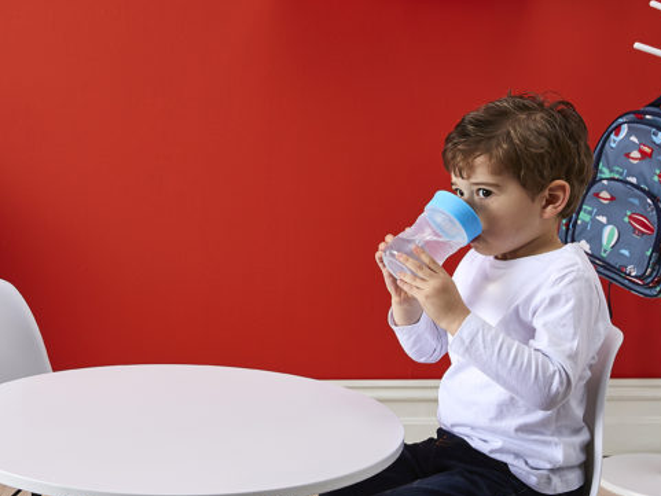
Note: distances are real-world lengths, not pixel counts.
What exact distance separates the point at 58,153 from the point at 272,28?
0.67 meters

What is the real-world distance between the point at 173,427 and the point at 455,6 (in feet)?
5.78

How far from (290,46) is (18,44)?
730 millimetres

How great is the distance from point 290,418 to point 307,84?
151 cm

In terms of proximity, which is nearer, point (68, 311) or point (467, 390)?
point (467, 390)

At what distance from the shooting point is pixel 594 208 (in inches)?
94.9

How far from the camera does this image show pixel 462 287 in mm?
1530

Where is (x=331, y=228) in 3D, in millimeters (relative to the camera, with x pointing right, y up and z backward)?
(4, 54, -2629)

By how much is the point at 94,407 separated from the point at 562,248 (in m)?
0.71

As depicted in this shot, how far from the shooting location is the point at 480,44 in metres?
2.61

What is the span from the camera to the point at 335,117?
8.52ft

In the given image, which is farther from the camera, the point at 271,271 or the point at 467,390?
the point at 271,271

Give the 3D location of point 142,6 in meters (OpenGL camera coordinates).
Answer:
(-0.51, 0.65, -2.53)

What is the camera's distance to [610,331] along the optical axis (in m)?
1.41

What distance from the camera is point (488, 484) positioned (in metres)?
1.30

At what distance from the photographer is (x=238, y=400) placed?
131 centimetres

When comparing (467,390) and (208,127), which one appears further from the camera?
(208,127)

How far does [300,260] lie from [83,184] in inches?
24.8

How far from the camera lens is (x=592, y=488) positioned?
1.33 metres

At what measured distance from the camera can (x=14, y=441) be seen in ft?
3.59

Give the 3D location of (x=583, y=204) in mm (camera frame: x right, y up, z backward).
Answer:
(658, 114, -2433)
